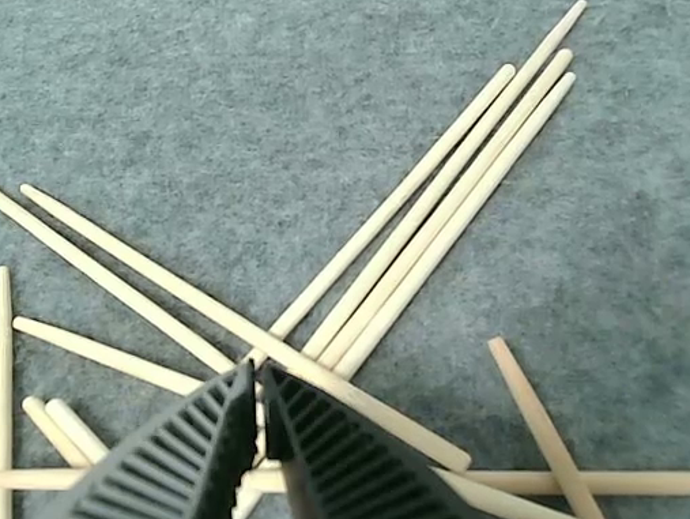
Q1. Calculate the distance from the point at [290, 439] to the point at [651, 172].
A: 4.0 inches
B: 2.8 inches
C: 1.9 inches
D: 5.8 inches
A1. D

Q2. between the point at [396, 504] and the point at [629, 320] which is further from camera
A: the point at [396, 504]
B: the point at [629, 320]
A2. B

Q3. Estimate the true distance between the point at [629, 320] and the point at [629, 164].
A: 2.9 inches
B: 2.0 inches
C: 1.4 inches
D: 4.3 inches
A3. B

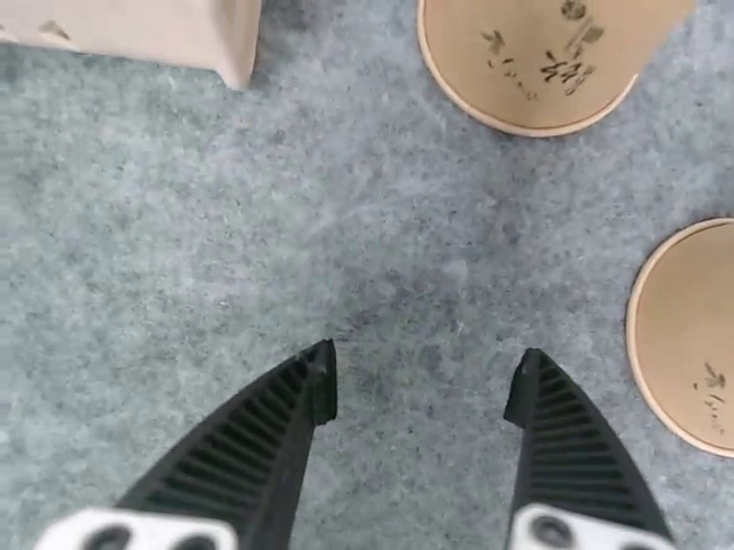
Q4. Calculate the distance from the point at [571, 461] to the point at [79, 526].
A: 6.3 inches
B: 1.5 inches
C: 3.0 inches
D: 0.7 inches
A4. C

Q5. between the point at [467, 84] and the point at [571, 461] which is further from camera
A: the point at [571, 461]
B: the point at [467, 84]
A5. B

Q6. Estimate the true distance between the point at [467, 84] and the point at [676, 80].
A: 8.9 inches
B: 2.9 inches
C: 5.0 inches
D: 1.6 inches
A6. B

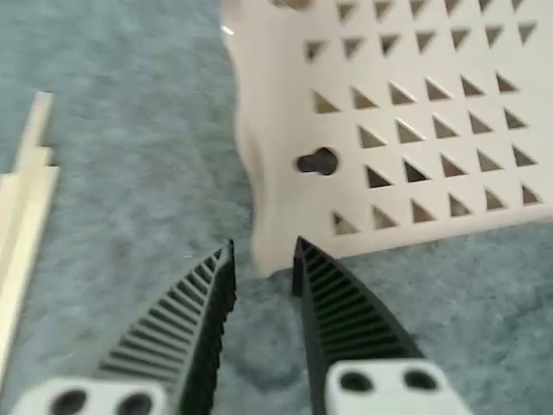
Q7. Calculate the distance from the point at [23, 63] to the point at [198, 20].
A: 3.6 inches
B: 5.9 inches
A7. A

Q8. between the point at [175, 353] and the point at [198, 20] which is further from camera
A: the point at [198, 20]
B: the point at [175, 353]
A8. A

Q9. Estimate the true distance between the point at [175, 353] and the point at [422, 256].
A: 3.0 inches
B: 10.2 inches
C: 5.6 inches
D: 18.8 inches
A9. C

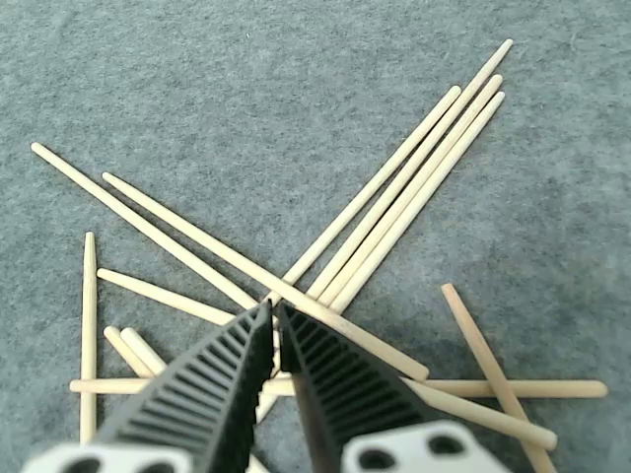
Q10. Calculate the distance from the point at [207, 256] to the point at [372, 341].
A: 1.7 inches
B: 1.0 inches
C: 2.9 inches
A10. C

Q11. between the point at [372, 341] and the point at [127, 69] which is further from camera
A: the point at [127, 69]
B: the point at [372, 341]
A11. A

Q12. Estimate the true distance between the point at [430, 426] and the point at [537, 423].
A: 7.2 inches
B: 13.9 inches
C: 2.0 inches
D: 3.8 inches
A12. D

